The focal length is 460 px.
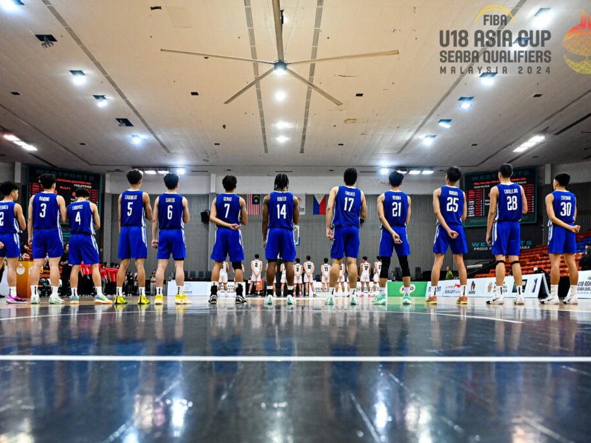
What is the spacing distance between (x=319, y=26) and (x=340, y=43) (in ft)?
2.99

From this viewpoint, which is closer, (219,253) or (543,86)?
(219,253)

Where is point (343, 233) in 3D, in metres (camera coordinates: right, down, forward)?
(0.64, 0.16, 6.23)

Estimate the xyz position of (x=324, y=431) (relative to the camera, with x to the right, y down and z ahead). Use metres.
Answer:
(0.05, 0.39, 0.85)

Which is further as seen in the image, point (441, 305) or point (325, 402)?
point (441, 305)

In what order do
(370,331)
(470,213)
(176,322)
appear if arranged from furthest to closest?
(470,213), (176,322), (370,331)

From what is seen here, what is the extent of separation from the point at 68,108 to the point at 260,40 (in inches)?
293

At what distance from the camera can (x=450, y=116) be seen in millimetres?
15190

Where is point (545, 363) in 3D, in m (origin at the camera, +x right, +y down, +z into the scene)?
(0.82, 0.47, 1.53)

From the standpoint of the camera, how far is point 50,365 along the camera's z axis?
1.44 meters

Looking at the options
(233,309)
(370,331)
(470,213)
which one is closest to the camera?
(370,331)

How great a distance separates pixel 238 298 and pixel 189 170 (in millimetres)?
17243

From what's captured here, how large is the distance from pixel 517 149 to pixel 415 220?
6.66m

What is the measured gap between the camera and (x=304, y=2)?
8.76 metres

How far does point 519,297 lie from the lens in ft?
20.8

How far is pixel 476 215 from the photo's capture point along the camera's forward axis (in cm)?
2220

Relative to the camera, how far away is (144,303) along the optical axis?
6179 mm

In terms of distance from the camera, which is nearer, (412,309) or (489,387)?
(489,387)

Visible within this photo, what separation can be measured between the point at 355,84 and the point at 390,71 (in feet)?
3.86

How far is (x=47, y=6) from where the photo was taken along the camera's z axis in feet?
28.9

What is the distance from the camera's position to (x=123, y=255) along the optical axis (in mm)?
6513

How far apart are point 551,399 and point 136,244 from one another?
6132 mm

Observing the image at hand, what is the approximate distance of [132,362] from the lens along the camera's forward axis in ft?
4.95
